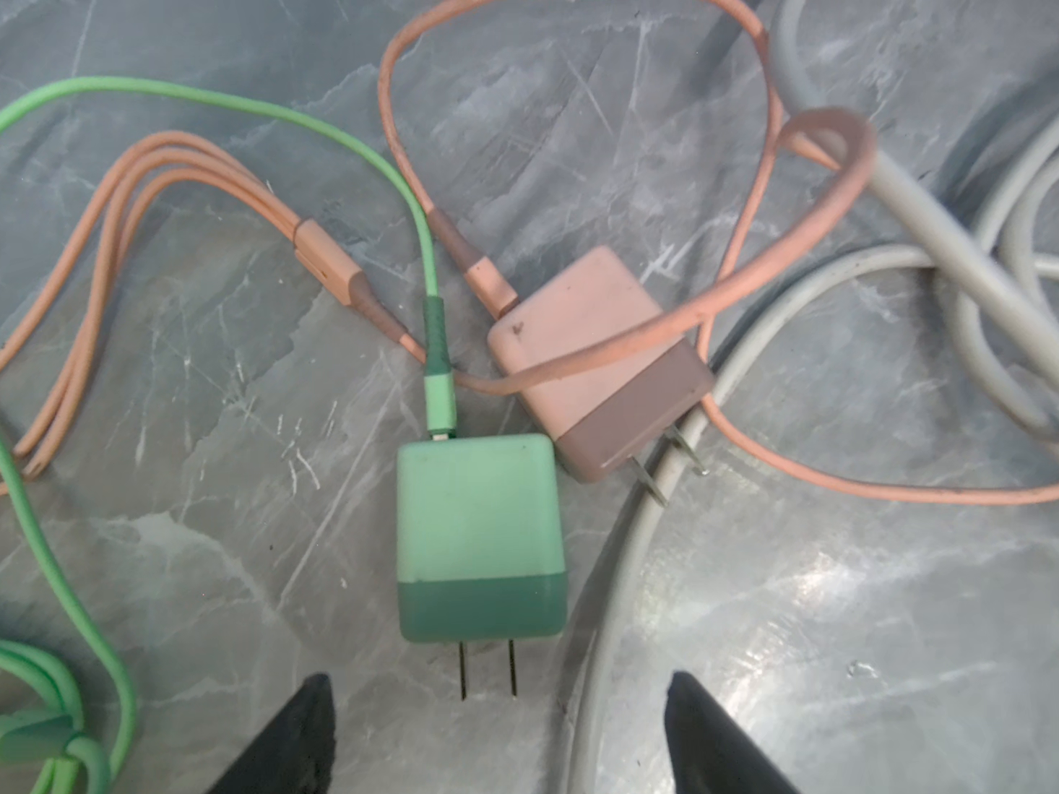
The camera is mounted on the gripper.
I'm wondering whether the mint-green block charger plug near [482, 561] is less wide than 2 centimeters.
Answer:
No
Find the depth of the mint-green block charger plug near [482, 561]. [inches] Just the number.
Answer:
4.6
